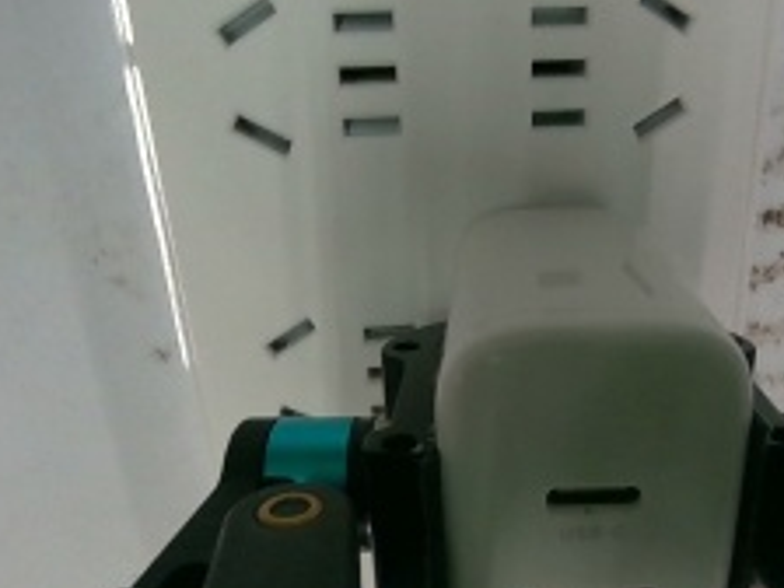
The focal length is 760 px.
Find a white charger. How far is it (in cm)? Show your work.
Position in the image: (593, 397)
Opposite edges: (442, 474), (740, 474)
Size in pixels = 740 - 442 = 298 px
Physical size ~ 3.1 cm
Depth = focal length * physical size / size in pixels = 760 * 3.1 / 298 = 7.9 cm
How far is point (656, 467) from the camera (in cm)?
7.8
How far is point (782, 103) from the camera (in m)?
0.135
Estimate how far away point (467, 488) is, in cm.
7.9
